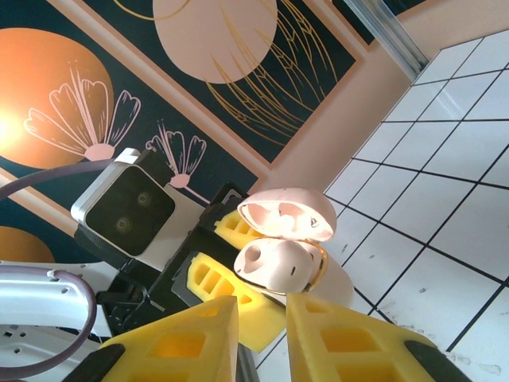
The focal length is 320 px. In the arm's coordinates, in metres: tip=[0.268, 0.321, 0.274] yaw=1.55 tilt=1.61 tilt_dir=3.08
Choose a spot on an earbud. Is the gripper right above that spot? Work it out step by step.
Earbud: pixel (276, 264)
Going straight down, the gripper lands: below the image
Offset right in the image ~ 0.004 m
Offset up in the image ~ 0.023 m
Image right, in the arm's axes = (cos(yaw), sin(yaw)) = (cos(1.55), sin(1.55)) = (0.021, 1.000)
Image up, in the arm's axes = (-sin(yaw), cos(yaw)) = (-1.000, 0.021)
Move = offset right * image right + offset up * image up = 0.004 * (0.021, 1.000) + 0.023 * (-1.000, 0.021) = (-0.023, 0.004) m
Target = tip + move = (0.268, 0.321) + (-0.023, 0.004) = (0.245, 0.325) m
Length of the move = sqrt((-0.023)**2 + 0.004**2) = 0.023 m
Lined up (within 0.02 m)? 0.023 >= 0.02, so no
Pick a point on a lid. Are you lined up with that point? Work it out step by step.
Lid: pixel (292, 214)
Going straight down, the gripper lands: below the image
Offset right in the image ~ 0.015 m
Offset up in the image ~ 0.045 m
Image right, in the arm's axes = (cos(yaw), sin(yaw)) = (cos(1.55), sin(1.55)) = (0.021, 1.000)
Image up, in the arm's axes = (-sin(yaw), cos(yaw)) = (-1.000, 0.021)
Move = offset right * image right + offset up * image up = 0.015 * (0.021, 1.000) + 0.045 * (-1.000, 0.021) = (-0.045, 0.016) m
Target = tip + move = (0.268, 0.321) + (-0.045, 0.016) = (0.223, 0.337) m
Length of the move = sqrt((-0.045)**2 + 0.016**2) = 0.048 m
Lined up (within 0.02 m)? 0.048 >= 0.02, so no
